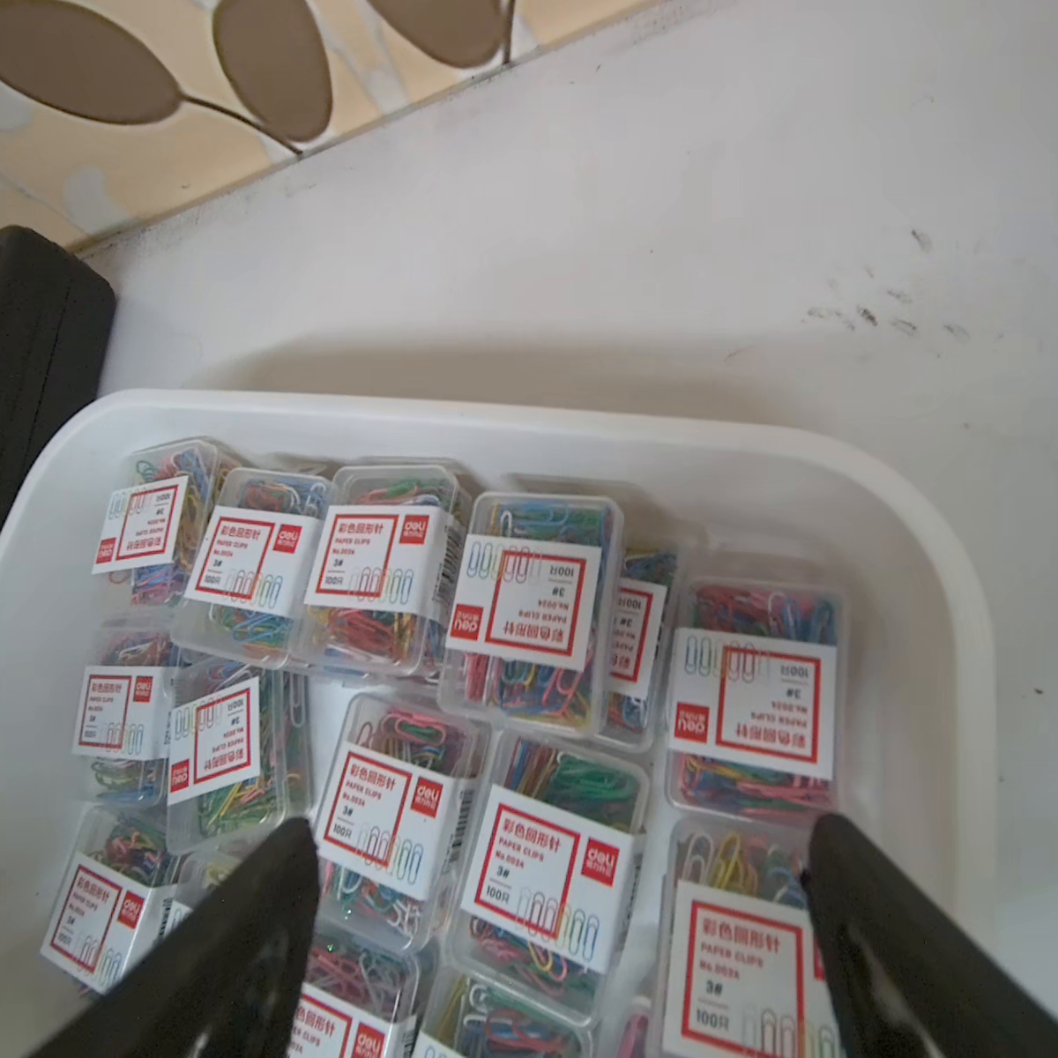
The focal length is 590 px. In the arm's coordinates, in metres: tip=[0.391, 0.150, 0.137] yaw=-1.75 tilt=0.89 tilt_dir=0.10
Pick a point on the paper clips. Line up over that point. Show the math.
Paper clips: pixel (525, 587)
Spot straight below the gripper: (663, 818)
Error right in the picture ≈ -0.041 m
Error up in the picture ≈ 0.068 m
Picture right, in the arm's axes = (cos(yaw), sin(yaw)) = (cos(-1.75), sin(-1.75)) = (-0.178, -0.984)
Picture up, in the arm's axes = (-sin(yaw), cos(yaw)) = (0.984, -0.178)
Move = error right * picture right + error up * picture up = -0.041 * (-0.178, -0.984) + 0.068 * (0.984, -0.178) = (0.074, 0.028) m
New position = tip + move = (0.391, 0.150) + (0.074, 0.028) = (0.465, 0.178) m
Distance to move = sqrt(0.074^2 + 0.028^2) = 0.079 m
Lined up before the move (within 0.02 m)? 0.079 >= 0.02, so no
